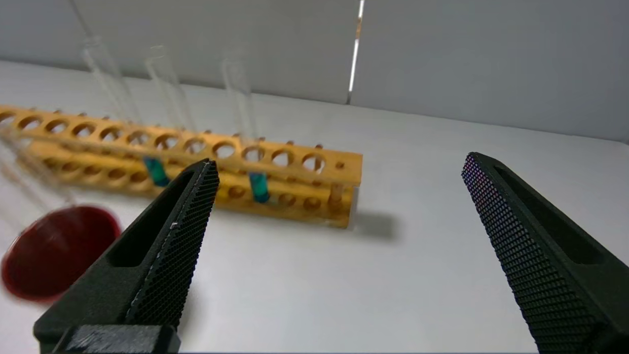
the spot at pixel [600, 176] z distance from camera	433 mm
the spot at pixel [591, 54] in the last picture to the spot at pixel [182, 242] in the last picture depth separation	296 mm
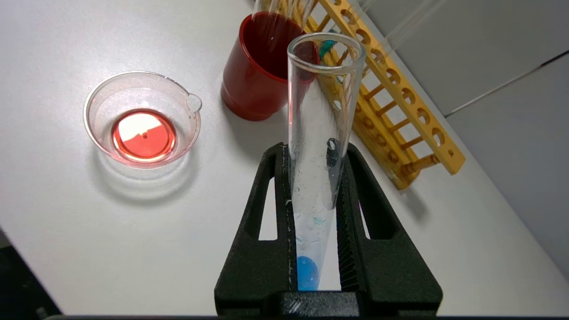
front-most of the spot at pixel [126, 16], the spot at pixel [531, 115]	the spot at pixel [126, 16]
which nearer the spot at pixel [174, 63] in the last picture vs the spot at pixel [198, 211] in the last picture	the spot at pixel [198, 211] in the last picture
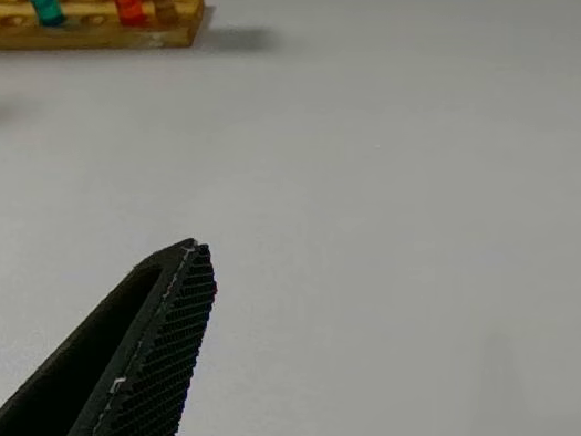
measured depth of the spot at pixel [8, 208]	452 mm
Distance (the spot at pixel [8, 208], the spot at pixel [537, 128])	323 mm
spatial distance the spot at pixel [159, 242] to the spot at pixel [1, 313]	85 mm
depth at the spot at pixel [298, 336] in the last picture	351 mm
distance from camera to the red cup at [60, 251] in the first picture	278 mm
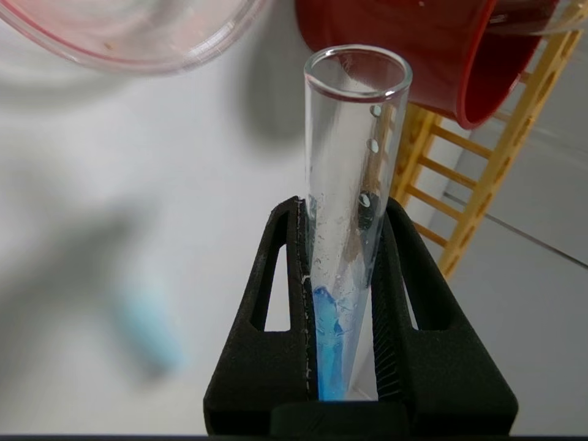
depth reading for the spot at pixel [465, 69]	134 mm
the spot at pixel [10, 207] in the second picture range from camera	211 mm
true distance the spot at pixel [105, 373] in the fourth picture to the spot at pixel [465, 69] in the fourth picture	222 mm
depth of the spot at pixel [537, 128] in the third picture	453 mm
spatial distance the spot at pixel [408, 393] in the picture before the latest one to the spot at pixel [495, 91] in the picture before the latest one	253 mm
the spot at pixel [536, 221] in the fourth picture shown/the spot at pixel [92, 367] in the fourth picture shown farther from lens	the spot at pixel [536, 221] in the fourth picture shown
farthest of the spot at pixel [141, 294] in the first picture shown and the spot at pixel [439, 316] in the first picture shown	the spot at pixel [439, 316] in the first picture shown
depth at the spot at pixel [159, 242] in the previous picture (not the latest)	414 mm
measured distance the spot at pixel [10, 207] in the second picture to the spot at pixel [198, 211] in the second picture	135 mm
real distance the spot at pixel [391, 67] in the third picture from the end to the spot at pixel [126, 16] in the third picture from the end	303 mm
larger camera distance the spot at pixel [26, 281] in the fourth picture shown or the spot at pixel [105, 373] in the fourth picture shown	the spot at pixel [105, 373] in the fourth picture shown
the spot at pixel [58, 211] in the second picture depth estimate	223 mm
